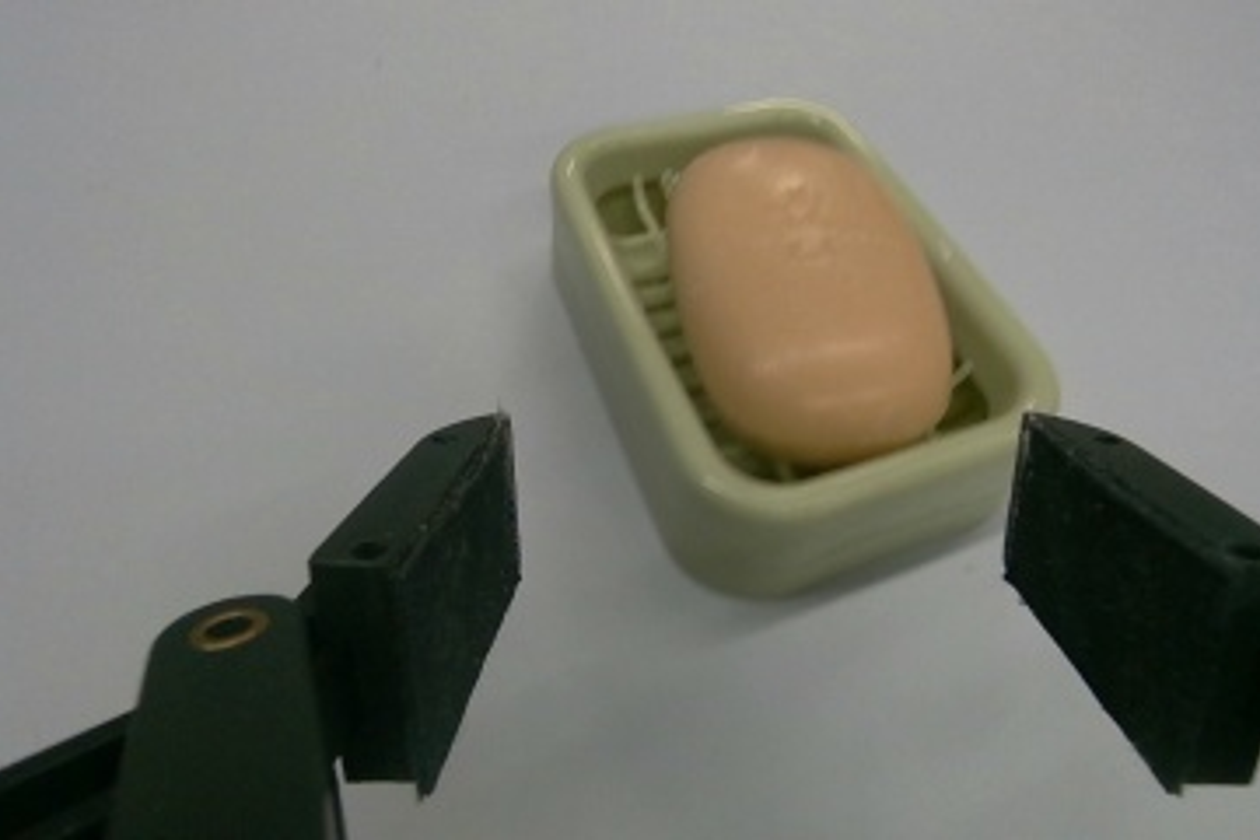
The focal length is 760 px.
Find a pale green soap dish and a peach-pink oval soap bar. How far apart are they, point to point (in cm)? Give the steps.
Pale green soap dish: at (817, 516), depth ~ 14.0 cm
Peach-pink oval soap bar: at (806, 299), depth ~ 15.6 cm
Difference in the image plane ~ 4.3 cm
Depth difference = 15.6 - 14.0 = 1.6 cm
Straight-line distance = sqrt(difference in the image plane**2 + depth difference**2) = sqrt(4.3**2 + 1.6**2) = 4.6 cm
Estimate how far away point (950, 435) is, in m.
0.15
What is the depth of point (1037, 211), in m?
0.24
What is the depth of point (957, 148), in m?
0.26
